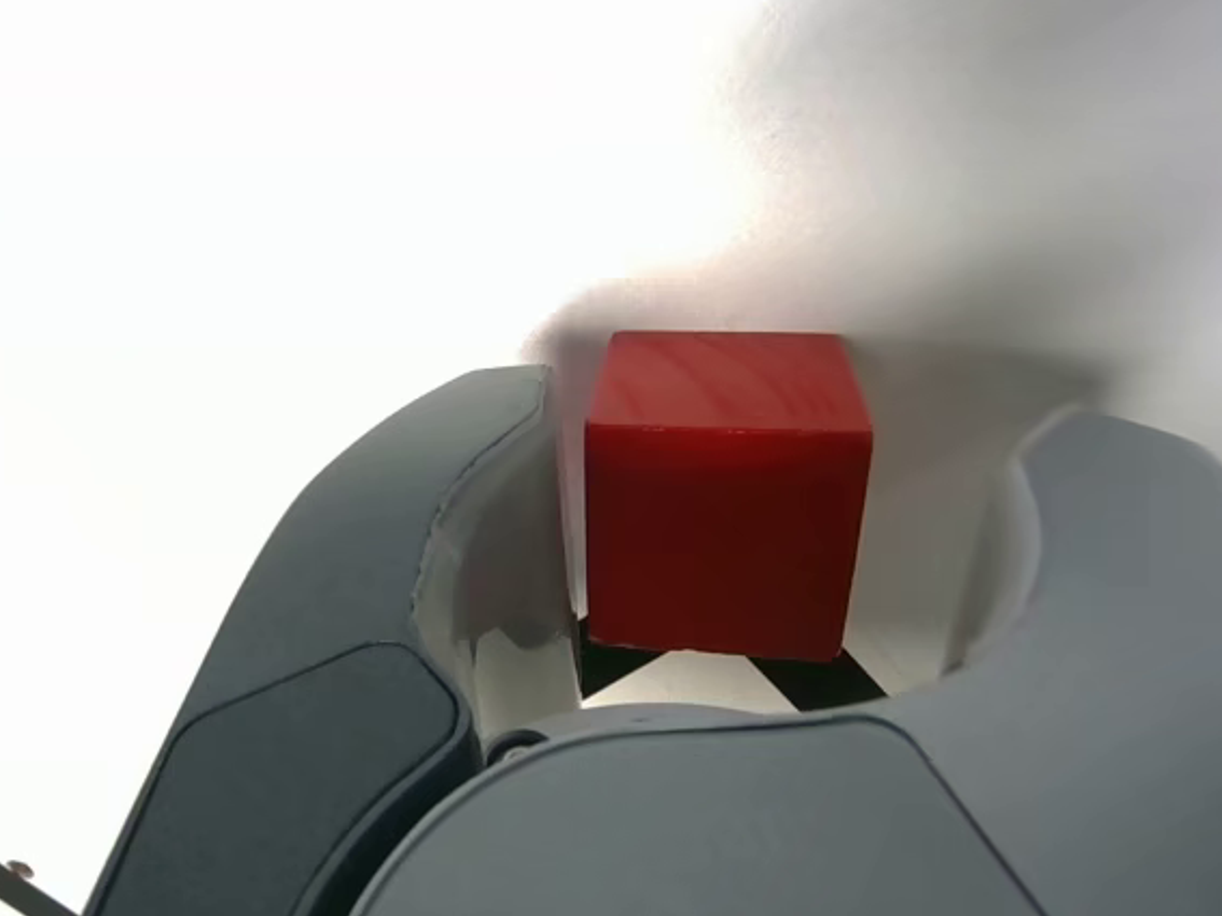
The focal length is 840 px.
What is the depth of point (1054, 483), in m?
0.082
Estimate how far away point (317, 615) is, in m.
0.080
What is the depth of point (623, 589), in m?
0.123
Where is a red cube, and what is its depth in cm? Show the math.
Position in the image: (725, 438)
Edges: (588, 492), (864, 498)
Size in the image = √((864 − 588)² + (498 − 492)²) = 276 px
True size ≈ 3.7 cm
Distance = focal length × true size ÷ size in the image = 840 × 3.7 ÷ 276 = 11.3 cm
